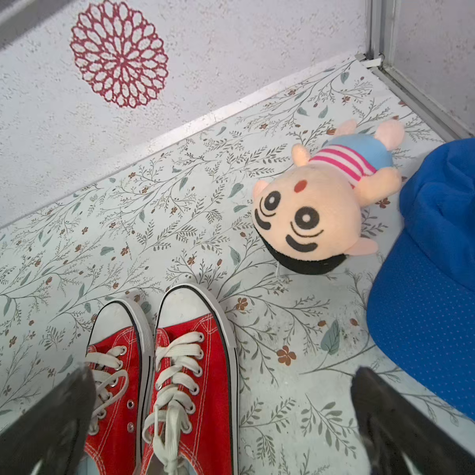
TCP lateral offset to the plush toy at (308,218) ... Right 7.8 cm.
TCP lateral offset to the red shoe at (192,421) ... Left 2.8 cm.
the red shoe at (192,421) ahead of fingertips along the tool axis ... 7.1 cm.
